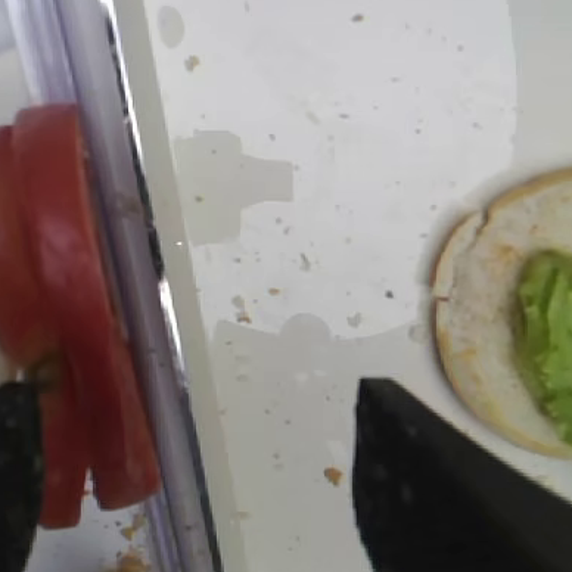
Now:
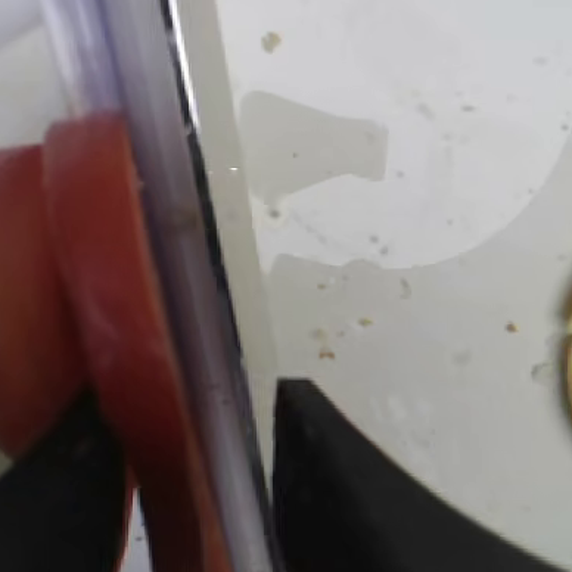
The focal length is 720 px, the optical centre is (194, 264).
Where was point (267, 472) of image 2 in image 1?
[198, 430]
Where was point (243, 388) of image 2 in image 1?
[177, 347]
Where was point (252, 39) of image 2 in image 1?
[178, 63]
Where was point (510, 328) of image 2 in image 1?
[389, 294]
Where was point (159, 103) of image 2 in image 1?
[106, 110]
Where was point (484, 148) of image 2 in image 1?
[358, 147]
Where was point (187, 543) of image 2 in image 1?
[126, 422]
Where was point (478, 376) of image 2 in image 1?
[367, 336]
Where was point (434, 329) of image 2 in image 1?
[329, 296]
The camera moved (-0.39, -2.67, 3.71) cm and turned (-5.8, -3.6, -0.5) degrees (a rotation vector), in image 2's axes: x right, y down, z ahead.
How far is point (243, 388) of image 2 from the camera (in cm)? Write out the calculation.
Same point in image 1: (177, 347)
Lens distortion: small
Without the rotation = (177, 347) rotated by (5.8, 3.6, 0.5) degrees = (222, 274)
Parallax in y = 274 - 388 = -114 px
Pixels from centre = 274 - 264 = 10 px
Depth = (focal length × move down - pixels from centre × move ahead) / parallax = (720 × (-2.67) - 10 × 3.71) / (-114) = (-1922.4 - 37.1) / (-114) = -1959.5 / (-114) = 17.2 cm
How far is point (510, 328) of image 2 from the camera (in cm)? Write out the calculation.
Same point in image 1: (389, 294)
Lens distortion: small
Without the rotation = (389, 294) rotated by (5.8, 3.6, 0.5) degrees = (439, 223)
Parallax in y = 223 - 328 = -105 px
Pixels from centre = 223 - 264 = -41 px
Depth = (focal length × move down - pixels from centre × move ahead) / parallax = (720 × (-2.67) - (-41) × 3.71) / (-105) = (-1922.4 - (-152.11)) / (-105) = -1770.29 / (-105) = 16.9 cm
